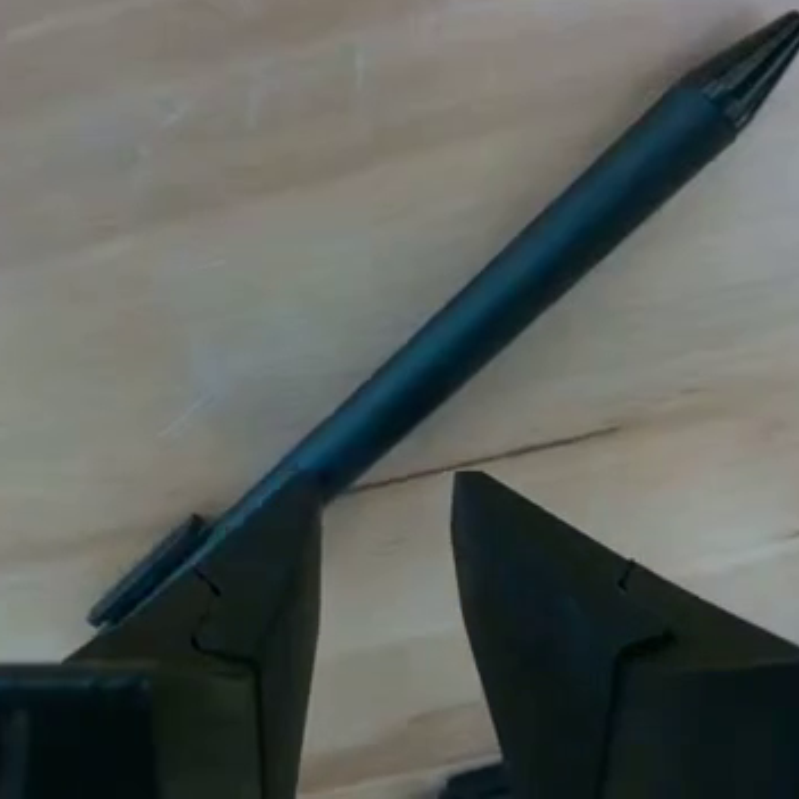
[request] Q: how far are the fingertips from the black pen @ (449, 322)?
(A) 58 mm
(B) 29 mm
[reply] (B) 29 mm
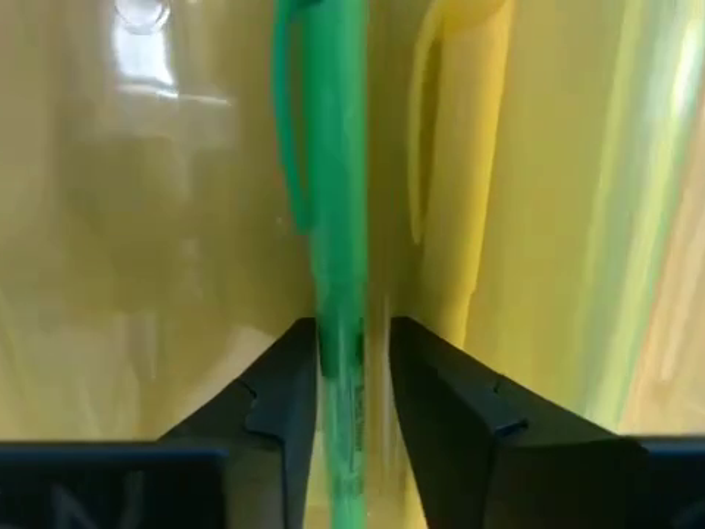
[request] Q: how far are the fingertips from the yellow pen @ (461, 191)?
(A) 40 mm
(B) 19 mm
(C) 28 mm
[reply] (A) 40 mm
